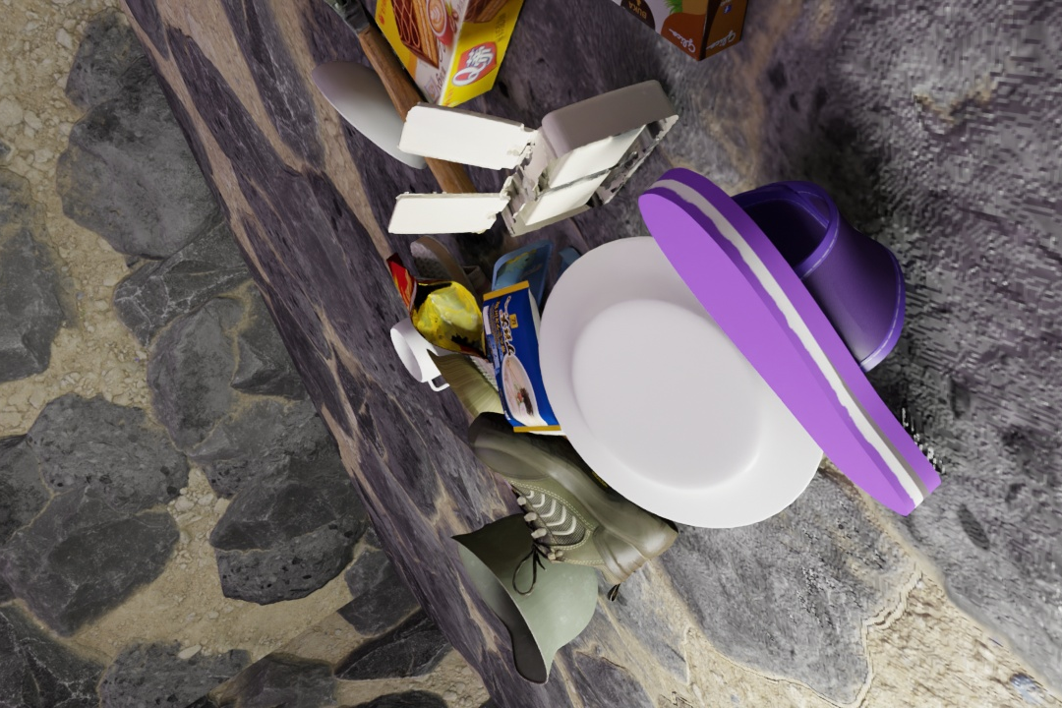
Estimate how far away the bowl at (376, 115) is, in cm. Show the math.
Edges: (330, 61), (421, 169)
True span across the line of sight ~ 14.7 cm
Apparent span = sqrt((421 - 330)**2 + (169 - 61)**2) = 141 px
Focal length ~ 900 px
Distance = focal length * true span / apparent span = 900 * 14.7 / 141 = 93.8 cm
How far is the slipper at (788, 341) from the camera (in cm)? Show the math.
Edges: (662, 175), (922, 501)
True span across the line of sight ~ 23.9 cm
Apparent span = sqrt((922 - 662)**2 + (501 - 175)**2) = 417 px
Distance = focal length * true span / apparent span = 900 * 23.9 / 417 = 51.6 cm
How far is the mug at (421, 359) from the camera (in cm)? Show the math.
Edges: (391, 341), (449, 385)
True span across the line of sight ~ 10.4 cm
Apparent span = sqrt((449 - 391)**2 + (385 - 341)**2) = 73 px
Distance = focal length * true span / apparent span = 900 * 10.4 / 73 = 128.2 cm
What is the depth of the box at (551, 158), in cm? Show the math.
Edges: (397, 147), (677, 118)
True span across the line of sight ~ 19.5 cm
Apparent span = sqrt((677 - 397)**2 + (147 - 118)**2) = 281 px
Distance = focal length * true span / apparent span = 900 * 19.5 / 281 = 62.5 cm
